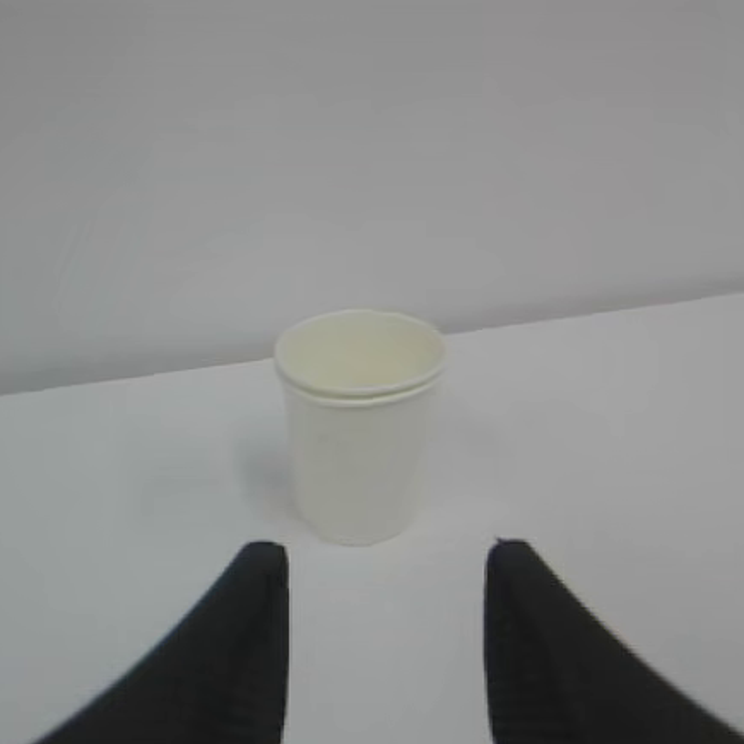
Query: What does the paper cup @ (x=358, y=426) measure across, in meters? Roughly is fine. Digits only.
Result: 0.06
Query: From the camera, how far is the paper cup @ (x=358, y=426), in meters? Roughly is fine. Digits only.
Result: 0.33
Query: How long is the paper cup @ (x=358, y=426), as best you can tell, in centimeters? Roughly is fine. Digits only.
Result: 11
